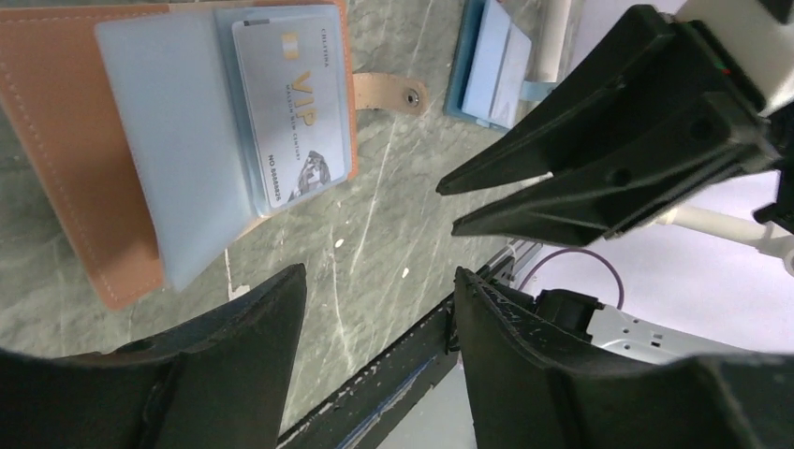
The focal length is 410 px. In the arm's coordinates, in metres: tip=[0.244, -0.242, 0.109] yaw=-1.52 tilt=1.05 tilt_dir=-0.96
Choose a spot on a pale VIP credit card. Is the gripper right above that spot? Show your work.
Pale VIP credit card: pixel (290, 69)
Going straight down, the gripper lands at: (239, 222)
Gap right in the picture ~ 0.036 m
Gap up in the picture ~ 0.067 m
Picture right, in the arm's axes = (cos(yaw), sin(yaw)) = (cos(-1.52), sin(-1.52)) = (0.051, -0.999)
Picture up, in the arm's axes = (-sin(yaw), cos(yaw)) = (0.999, 0.051)
Move = gap right * picture right + gap up * picture up = 0.036 * (0.051, -0.999) + 0.067 * (0.999, 0.051) = (0.069, -0.033) m
Goal = tip + move = (0.244, -0.242) + (0.069, -0.033) = (0.313, -0.275) m
Distance to move = sqrt(0.069**2 + (-0.033)**2) = 0.076 m
Lined up (within 0.02 m)? 0.076 >= 0.02, so no
